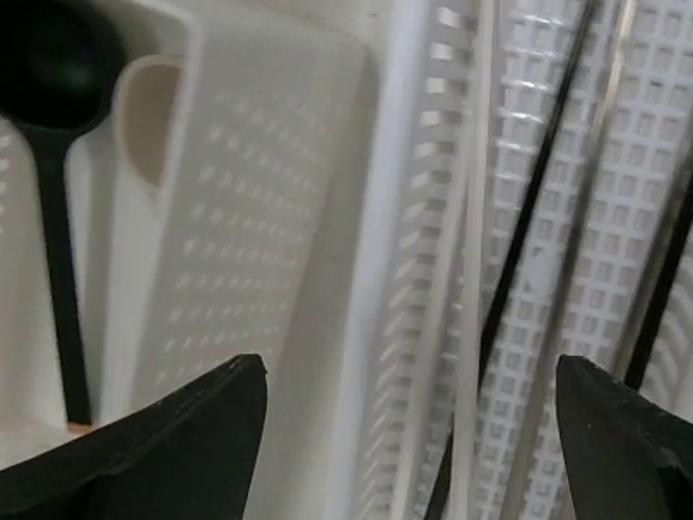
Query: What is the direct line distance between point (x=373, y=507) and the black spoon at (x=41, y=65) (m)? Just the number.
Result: 0.193
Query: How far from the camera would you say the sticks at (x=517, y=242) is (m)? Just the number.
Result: 0.216
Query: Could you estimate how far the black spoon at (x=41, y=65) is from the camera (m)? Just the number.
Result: 0.229
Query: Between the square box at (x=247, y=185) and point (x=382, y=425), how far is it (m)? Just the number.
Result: 0.110
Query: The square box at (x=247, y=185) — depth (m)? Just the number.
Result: 0.174
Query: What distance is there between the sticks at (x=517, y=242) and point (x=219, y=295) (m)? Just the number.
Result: 0.096
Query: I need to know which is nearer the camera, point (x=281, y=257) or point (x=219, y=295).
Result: point (x=219, y=295)
